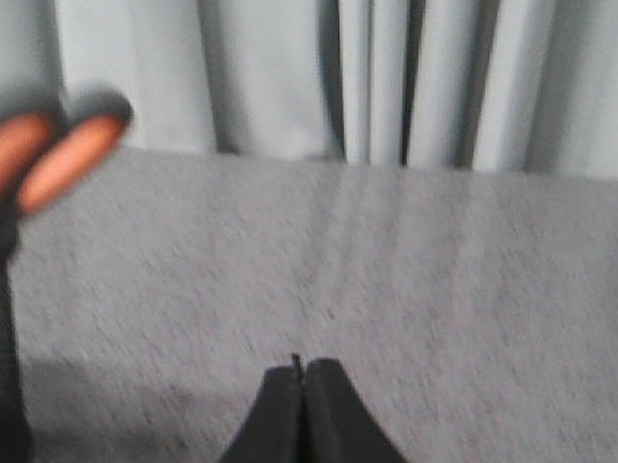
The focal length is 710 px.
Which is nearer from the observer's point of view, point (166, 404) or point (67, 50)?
point (166, 404)

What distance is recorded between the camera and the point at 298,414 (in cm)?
9.4

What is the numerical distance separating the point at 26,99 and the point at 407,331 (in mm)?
256

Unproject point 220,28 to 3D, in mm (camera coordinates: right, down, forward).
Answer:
(-75, -174, 608)

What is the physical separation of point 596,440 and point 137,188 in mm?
355

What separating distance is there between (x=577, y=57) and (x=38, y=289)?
0.46 metres

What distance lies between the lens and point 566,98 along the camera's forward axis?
2.017ft

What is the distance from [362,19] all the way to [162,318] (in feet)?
1.04

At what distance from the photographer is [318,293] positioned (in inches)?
16.00

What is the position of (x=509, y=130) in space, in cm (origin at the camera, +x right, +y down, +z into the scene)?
(17.0, -8.6, 60.5)

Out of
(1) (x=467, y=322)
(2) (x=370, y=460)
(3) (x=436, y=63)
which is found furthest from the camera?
(3) (x=436, y=63)

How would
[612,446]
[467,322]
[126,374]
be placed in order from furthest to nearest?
[467,322] > [126,374] > [612,446]

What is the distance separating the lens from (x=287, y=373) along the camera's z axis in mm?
108

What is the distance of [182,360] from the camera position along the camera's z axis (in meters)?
0.34

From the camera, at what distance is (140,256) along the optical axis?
435 millimetres

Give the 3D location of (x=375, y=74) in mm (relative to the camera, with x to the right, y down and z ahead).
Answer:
(55, -131, 593)

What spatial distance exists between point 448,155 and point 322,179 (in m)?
0.14

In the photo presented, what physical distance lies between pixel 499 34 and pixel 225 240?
29.3 centimetres

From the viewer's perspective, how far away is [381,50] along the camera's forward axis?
58.4cm

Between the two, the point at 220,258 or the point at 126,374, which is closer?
the point at 126,374

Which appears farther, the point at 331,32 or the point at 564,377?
the point at 331,32

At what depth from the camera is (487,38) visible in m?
0.60

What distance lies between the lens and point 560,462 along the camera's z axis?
0.29 m
